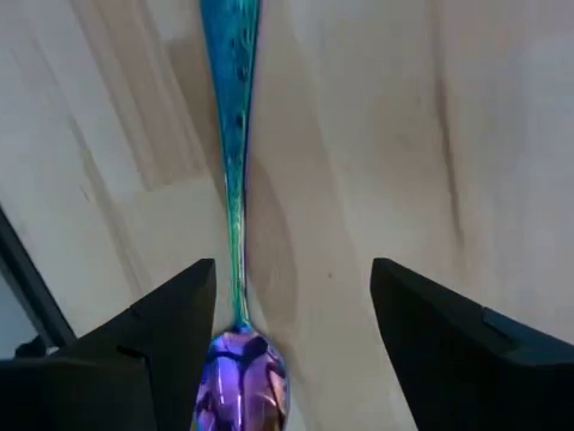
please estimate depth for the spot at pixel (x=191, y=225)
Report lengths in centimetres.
15.4 cm
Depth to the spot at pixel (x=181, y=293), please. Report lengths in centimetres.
8.1 cm
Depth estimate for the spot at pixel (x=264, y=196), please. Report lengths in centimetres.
14.6 cm
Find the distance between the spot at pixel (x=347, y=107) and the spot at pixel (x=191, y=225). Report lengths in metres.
0.074 m
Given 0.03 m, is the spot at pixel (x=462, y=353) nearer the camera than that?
No
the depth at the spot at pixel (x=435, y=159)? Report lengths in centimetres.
13.3 cm
